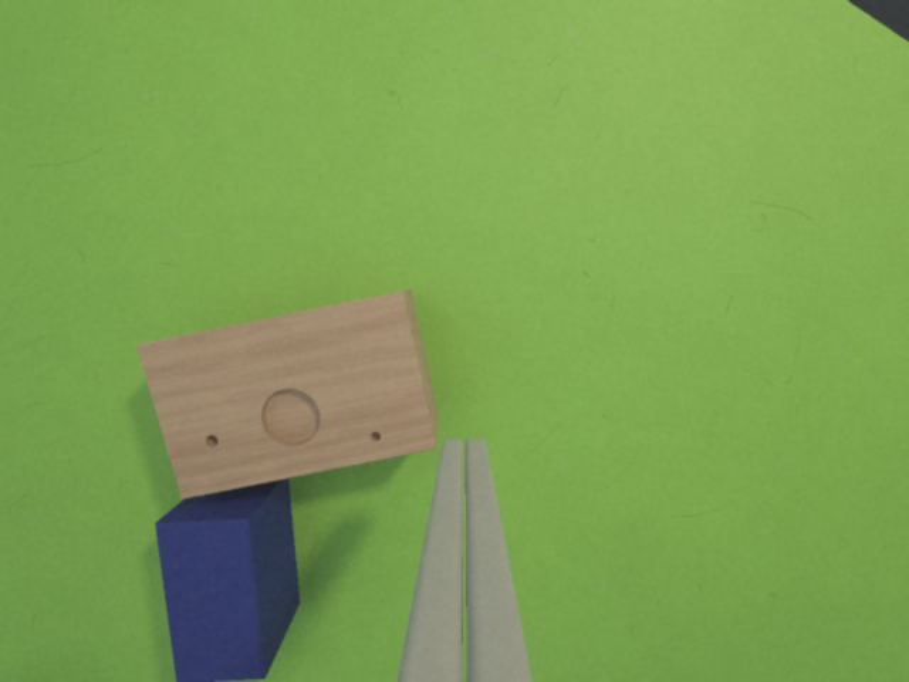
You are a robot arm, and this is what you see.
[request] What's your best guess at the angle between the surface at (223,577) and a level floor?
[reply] ~0 deg
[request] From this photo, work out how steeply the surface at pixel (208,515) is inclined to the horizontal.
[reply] ~88 deg
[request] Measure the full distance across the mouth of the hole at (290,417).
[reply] ~1 in
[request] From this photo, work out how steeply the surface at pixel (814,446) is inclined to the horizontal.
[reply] ~0 deg
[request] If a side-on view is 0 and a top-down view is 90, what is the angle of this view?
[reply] ~82 deg
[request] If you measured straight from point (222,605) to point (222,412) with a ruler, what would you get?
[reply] ~3 in
